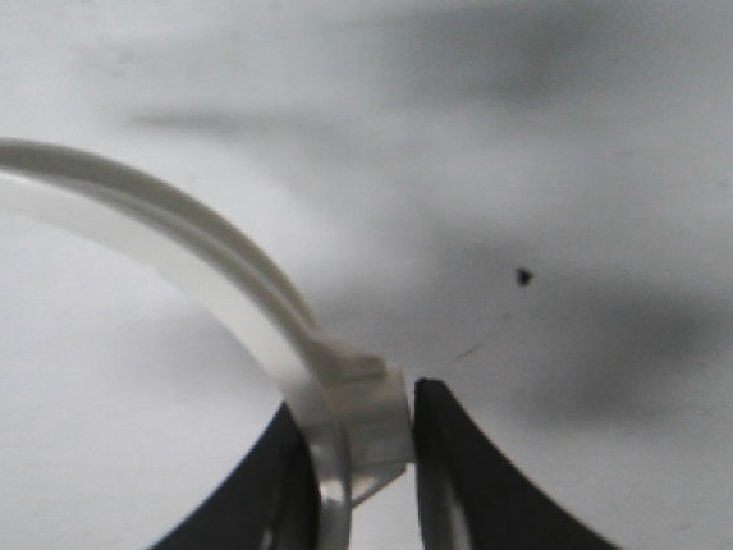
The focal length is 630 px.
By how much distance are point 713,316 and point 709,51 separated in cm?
7.5

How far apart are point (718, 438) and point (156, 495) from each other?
6.82 inches

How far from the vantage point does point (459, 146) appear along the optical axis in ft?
0.560

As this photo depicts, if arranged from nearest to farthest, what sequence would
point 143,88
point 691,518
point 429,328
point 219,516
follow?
point 219,516
point 143,88
point 429,328
point 691,518

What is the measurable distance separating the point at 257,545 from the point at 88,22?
14.0 cm

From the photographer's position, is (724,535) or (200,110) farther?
(724,535)

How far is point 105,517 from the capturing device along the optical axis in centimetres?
19.2

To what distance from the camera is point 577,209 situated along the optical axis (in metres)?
0.177

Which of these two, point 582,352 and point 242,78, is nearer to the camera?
point 242,78

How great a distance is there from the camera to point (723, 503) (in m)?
0.206

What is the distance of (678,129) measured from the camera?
0.571 feet

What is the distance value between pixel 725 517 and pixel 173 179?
201 mm

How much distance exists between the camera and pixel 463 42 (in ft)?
0.539

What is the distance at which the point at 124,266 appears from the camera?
0.173 metres

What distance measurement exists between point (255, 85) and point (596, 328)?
0.119 m

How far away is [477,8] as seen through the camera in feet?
0.533

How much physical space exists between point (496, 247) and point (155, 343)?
0.101 metres

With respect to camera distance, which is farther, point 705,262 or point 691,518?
point 691,518

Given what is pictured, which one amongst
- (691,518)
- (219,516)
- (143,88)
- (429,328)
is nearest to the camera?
(219,516)

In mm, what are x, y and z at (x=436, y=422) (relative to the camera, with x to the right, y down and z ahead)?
(11, 23, 97)

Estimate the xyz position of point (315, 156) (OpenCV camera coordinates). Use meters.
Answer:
(-0.014, -0.032, 0.169)

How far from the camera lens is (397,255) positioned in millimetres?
178

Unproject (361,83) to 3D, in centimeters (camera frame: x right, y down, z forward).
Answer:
(-0.1, -5.0, 16.5)
